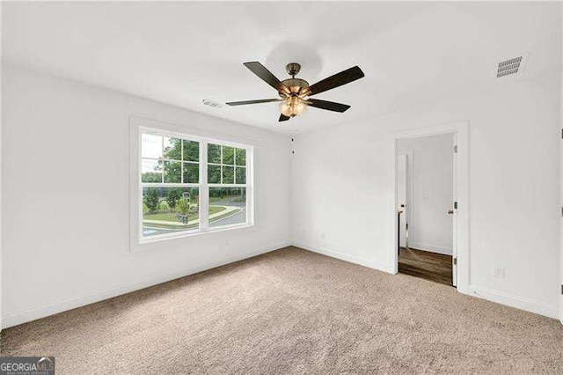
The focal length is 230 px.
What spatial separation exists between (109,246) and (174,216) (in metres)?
0.88

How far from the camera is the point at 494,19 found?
1.56 metres

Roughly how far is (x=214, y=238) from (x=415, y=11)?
363 cm

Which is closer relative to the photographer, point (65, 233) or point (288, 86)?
point (288, 86)

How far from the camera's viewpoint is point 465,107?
111 inches

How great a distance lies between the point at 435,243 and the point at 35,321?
19.7 feet

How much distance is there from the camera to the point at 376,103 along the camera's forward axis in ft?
10.2

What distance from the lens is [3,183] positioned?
211 centimetres

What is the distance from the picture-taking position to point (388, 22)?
5.19 ft

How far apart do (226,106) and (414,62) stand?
2.35 metres

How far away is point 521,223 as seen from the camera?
2465 millimetres

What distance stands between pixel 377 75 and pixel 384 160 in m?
1.61

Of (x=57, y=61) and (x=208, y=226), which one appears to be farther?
(x=208, y=226)

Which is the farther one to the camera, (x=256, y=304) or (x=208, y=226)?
(x=208, y=226)

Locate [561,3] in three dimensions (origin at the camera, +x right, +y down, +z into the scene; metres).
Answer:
(1.78, -1.17, 1.43)

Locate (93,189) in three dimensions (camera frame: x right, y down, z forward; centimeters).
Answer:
(-217, 3, 260)

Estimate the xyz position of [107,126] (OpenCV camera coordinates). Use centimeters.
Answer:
(-208, -73, 270)

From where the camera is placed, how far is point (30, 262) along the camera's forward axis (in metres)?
2.24

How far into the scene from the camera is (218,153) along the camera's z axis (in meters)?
3.93

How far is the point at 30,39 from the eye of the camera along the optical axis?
69.6 inches

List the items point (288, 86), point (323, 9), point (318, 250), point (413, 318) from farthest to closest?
point (318, 250)
point (413, 318)
point (288, 86)
point (323, 9)

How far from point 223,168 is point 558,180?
4206 mm

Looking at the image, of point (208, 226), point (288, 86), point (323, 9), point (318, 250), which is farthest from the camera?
point (318, 250)
